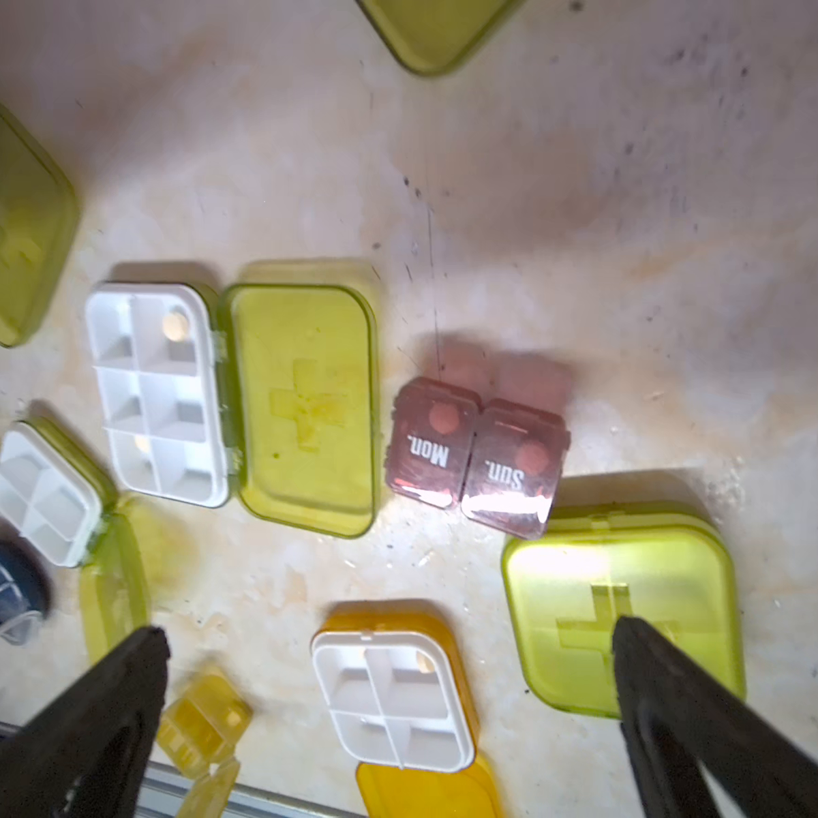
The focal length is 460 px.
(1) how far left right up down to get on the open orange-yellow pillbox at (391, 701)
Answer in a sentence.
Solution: The gripper is lined up with the open orange-yellow pillbox at (391, 701) once it moves 0.003 meters to the right and 0.114 meters down.
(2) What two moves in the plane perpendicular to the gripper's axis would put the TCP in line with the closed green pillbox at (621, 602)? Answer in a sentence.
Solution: To center the closed green pillbox at (621, 602) on the tool axis, the gripper moves 0.078 meters to the right and 0.036 meters down.
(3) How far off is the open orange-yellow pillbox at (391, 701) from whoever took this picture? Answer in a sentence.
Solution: In this image, the depth of the open orange-yellow pillbox at (391, 701) is roughly 0.203 meters.
